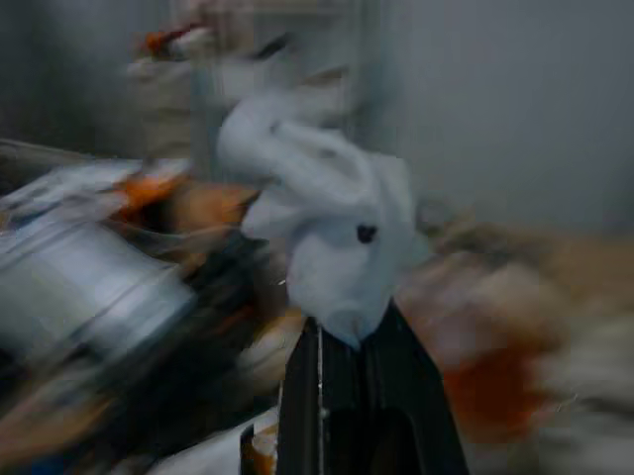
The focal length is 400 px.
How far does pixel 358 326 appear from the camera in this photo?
7.4 cm

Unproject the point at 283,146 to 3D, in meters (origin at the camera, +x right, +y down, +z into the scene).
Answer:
(-0.007, -0.019, 0.086)

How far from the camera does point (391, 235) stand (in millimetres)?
77

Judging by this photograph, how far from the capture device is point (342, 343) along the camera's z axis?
0.07 metres

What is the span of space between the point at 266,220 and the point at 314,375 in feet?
0.11

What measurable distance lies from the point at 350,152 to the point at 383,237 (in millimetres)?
21

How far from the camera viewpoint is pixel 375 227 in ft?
0.24

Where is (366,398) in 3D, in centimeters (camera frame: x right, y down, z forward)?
(0.8, 2.9, 6.9)

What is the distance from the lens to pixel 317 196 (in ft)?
0.25

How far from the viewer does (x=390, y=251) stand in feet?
0.25

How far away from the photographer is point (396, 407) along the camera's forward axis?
6.4 centimetres

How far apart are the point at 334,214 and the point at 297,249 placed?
0.040 ft

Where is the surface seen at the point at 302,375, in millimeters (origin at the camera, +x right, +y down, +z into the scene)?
(-3, 25, 69)

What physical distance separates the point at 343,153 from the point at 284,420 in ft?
0.17

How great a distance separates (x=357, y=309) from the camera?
0.07 meters

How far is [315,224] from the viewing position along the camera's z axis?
0.08 m

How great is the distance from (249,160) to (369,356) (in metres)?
0.05
